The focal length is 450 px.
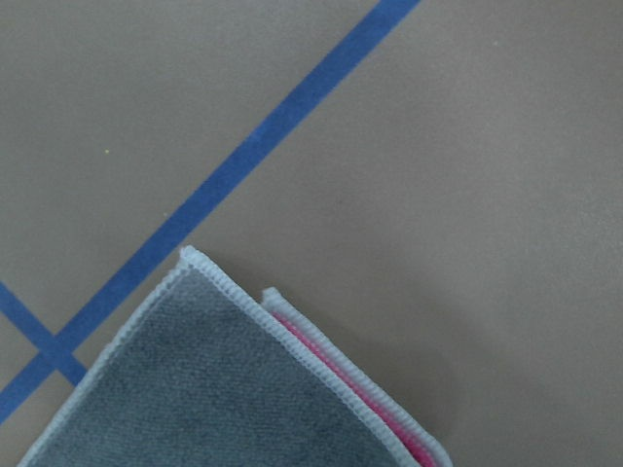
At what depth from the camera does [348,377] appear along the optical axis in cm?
17.5

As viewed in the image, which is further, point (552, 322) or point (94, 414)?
point (94, 414)

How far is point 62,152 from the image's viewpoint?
0.178 meters

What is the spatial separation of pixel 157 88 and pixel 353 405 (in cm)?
14.2

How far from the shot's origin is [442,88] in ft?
0.522

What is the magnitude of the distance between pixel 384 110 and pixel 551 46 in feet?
0.197

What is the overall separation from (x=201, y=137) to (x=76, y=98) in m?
0.052

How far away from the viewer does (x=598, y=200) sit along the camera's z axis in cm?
15.9

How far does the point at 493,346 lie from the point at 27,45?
213mm

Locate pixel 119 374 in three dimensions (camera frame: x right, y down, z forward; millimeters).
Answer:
(-79, 59, 185)

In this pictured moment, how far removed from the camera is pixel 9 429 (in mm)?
199

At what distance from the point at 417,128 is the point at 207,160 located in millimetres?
79

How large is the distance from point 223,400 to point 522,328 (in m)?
0.118

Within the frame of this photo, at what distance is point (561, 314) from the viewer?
0.166m

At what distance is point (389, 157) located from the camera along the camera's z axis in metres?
0.164

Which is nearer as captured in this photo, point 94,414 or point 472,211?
point 472,211

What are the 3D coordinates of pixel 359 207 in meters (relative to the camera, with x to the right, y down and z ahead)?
(0.018, -0.009, 0.168)

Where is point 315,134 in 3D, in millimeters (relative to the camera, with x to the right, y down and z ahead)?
(2, -36, 166)

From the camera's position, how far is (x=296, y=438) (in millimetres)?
177

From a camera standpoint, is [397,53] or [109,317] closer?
[397,53]

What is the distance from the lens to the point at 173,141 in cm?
17.2
